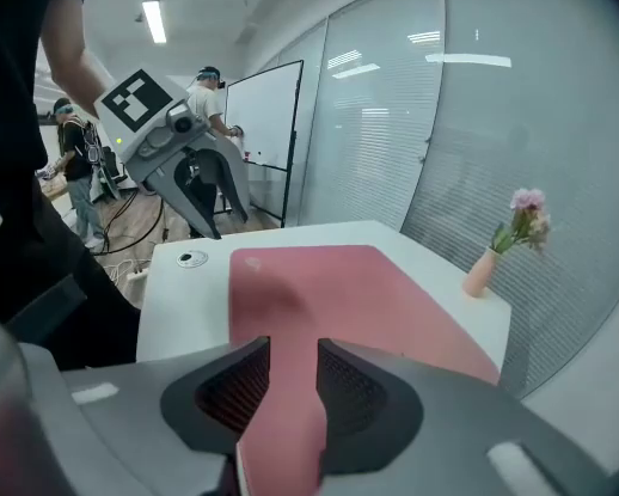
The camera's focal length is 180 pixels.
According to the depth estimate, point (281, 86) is 114.1 cm from the camera.
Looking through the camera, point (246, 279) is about 31.6 cm away.
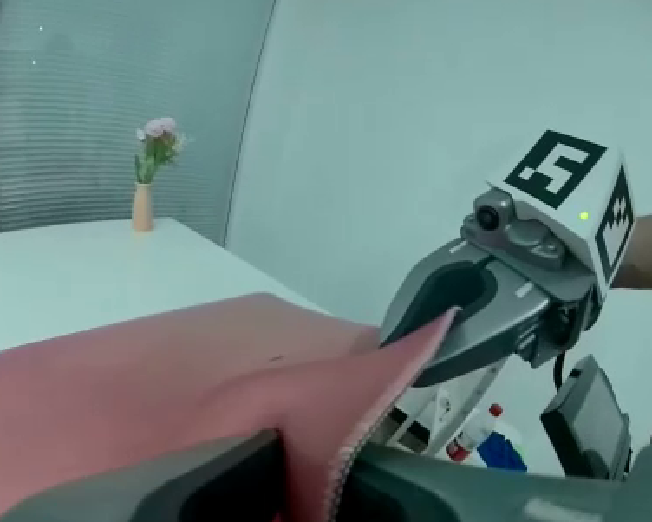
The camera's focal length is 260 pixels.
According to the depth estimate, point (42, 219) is 59.5 cm from the camera.
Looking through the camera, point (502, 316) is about 12.6 cm away.
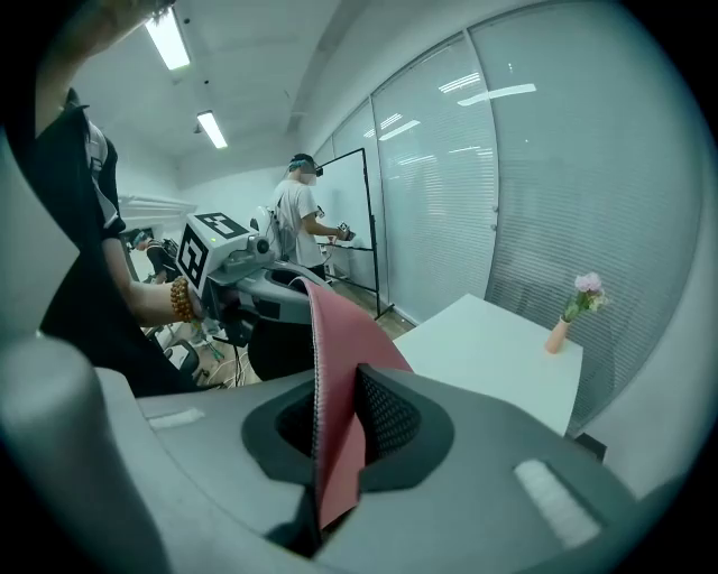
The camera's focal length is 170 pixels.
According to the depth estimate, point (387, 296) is 204.5 cm from the camera.
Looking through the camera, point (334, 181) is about 149.6 cm away.
